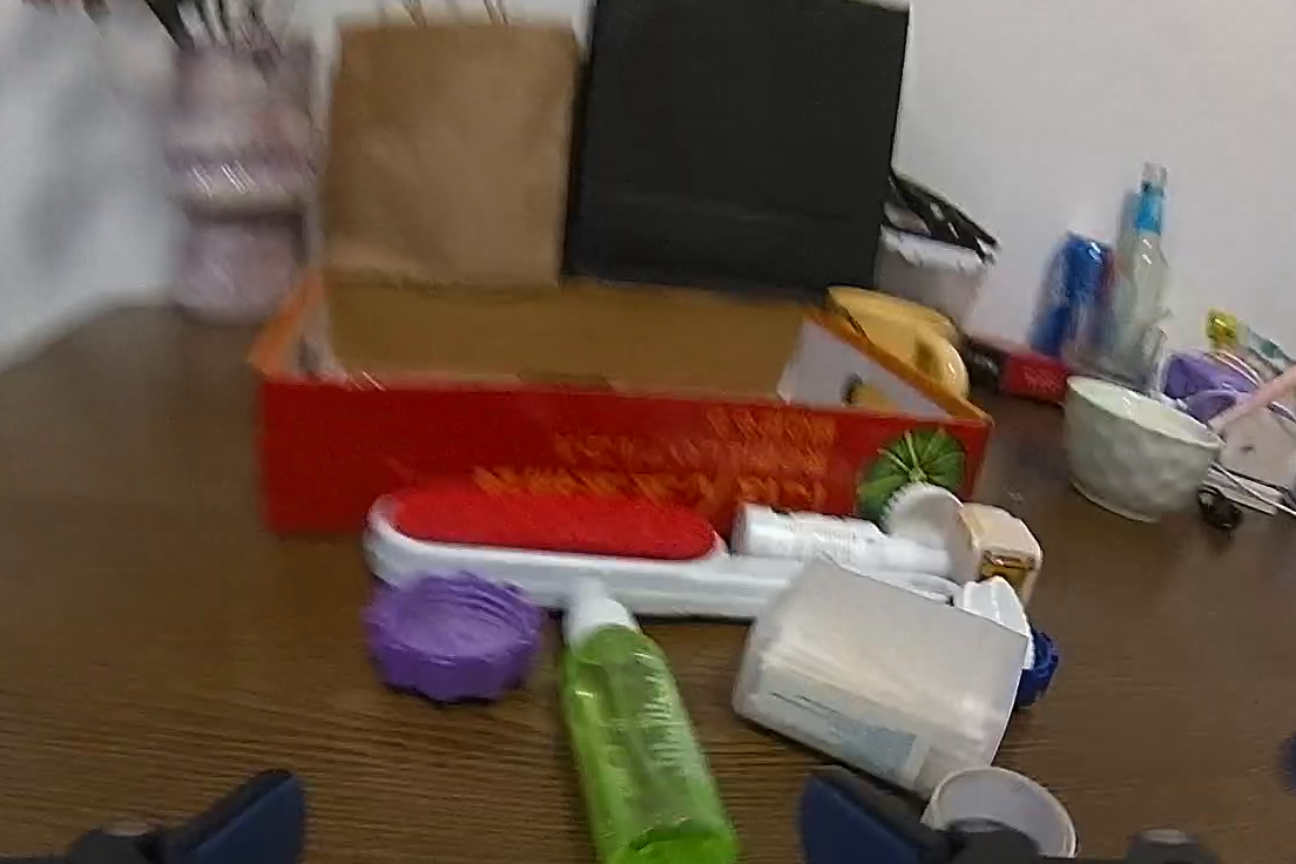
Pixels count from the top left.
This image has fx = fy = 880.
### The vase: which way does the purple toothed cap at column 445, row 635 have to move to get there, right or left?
left

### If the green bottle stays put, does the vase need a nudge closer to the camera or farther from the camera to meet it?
closer

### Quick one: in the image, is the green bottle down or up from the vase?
down

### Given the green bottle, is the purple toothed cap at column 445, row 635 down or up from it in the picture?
up

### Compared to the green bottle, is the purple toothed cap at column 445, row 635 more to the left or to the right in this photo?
left

